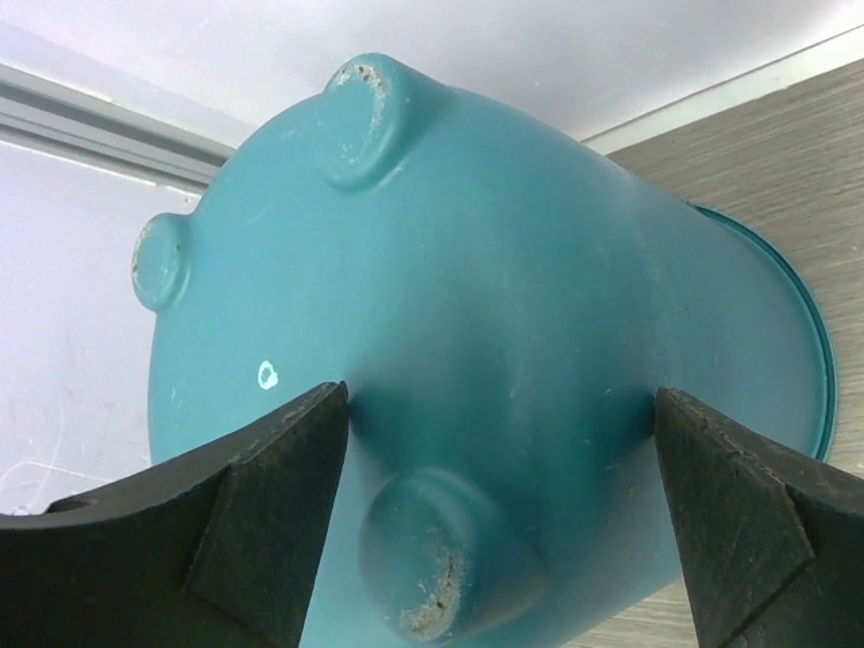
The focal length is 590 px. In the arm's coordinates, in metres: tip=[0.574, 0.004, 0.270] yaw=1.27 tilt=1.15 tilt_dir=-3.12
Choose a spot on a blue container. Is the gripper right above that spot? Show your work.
Blue container: at (420, 255)
Where the gripper would land: (500, 397)
Error right in the picture ≈ -0.007 m
Error up in the picture ≈ 0.032 m
Picture right, in the arm's axes = (cos(yaw), sin(yaw)) = (cos(1.27), sin(1.27)) = (0.296, 0.955)
Picture up, in the arm's axes = (-sin(yaw), cos(yaw)) = (-0.955, 0.296)
Move = error right * picture right + error up * picture up = -0.007 * (0.296, 0.955) + 0.032 * (-0.955, 0.296) = (-0.033, 0.003) m
Target = tip + move = (0.574, 0.004) + (-0.033, 0.003) = (0.541, 0.007) m
Length of the move = sqrt((-0.033)^2 + 0.003^2) = 0.033 m
Lined up (within 0.02 m)? 0.033 >= 0.02, so no
